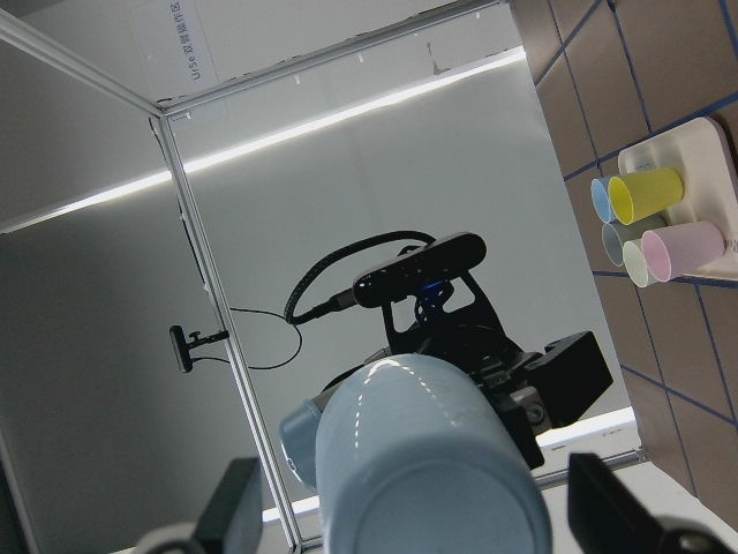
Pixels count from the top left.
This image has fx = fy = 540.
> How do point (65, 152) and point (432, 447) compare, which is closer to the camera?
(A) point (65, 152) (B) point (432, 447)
(B)
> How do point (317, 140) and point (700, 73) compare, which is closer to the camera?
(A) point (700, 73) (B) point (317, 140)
(A)
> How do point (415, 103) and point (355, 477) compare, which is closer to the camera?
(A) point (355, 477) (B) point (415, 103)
(A)
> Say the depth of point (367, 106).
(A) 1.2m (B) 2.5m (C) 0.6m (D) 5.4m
(B)
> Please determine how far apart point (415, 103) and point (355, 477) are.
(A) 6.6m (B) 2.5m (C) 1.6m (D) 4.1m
(B)
